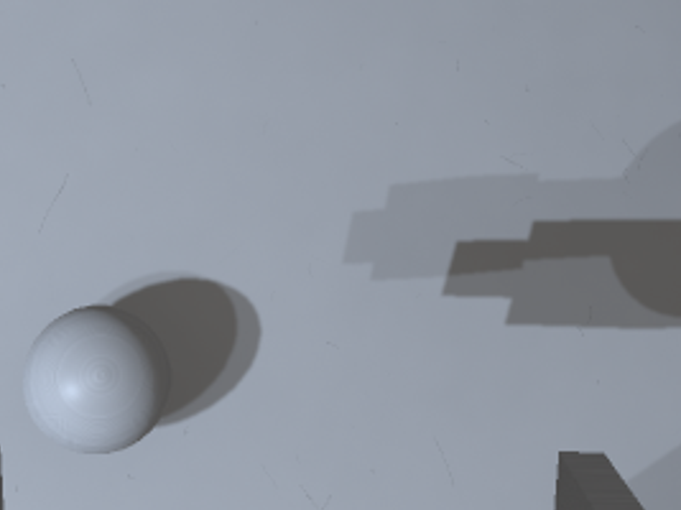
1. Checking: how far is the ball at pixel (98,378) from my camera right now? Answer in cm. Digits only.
24.2
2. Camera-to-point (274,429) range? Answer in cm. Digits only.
29.1
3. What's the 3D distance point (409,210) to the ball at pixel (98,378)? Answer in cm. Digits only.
11.9
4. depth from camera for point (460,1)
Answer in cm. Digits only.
33.3
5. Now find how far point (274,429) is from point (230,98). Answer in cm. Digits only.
10.4
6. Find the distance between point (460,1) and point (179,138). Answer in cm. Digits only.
10.9
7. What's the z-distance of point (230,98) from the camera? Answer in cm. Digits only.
30.5
